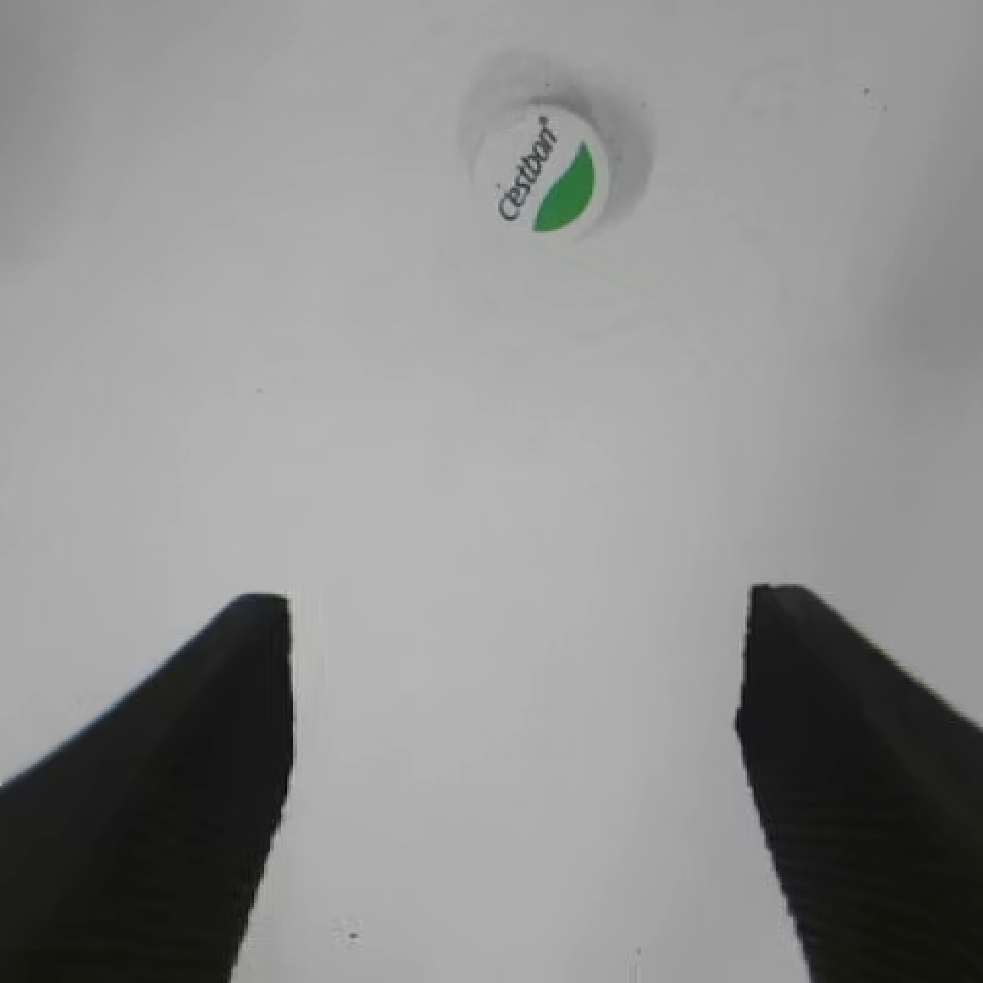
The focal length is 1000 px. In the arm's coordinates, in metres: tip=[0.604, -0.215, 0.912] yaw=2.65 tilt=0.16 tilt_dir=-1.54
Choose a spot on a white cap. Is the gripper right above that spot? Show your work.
White cap: pixel (541, 175)
Spot straight below the gripper: (553, 411)
Offset right in the image: about -0.002 m
Offset up in the image: about 0.055 m
Image right, in the arm's axes = (cos(yaw), sin(yaw)) = (cos(2.65), sin(2.65)) = (-0.882, 0.472)
Image up, in the arm's axes = (-sin(yaw), cos(yaw)) = (-0.472, -0.882)
Move = offset right * image right + offset up * image up = -0.002 * (-0.882, 0.472) + 0.055 * (-0.472, -0.882) = (-0.024, -0.049) m
Goal = tip + move = (0.604, -0.215) + (-0.024, -0.049) = (0.580, -0.264) m
Length of the move = sqrt((-0.024)^2 + (-0.049)^2) = 0.055 m
Lined up (within 0.02 m)? 0.055 >= 0.02, so no
